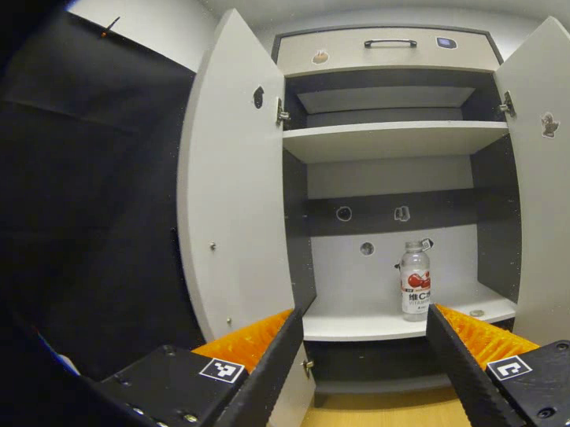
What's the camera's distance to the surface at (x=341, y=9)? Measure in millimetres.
It's 1347 millimetres away.
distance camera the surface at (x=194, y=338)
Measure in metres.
Depth: 0.847 metres.
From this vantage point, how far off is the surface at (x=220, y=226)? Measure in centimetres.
Depth: 26.0 centimetres.
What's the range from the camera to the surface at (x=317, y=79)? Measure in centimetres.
Maybe 45.2 centimetres.
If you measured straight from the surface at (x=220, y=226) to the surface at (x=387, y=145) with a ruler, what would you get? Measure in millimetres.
I'd say 413 millimetres.
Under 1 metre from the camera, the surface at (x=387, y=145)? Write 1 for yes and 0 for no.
1
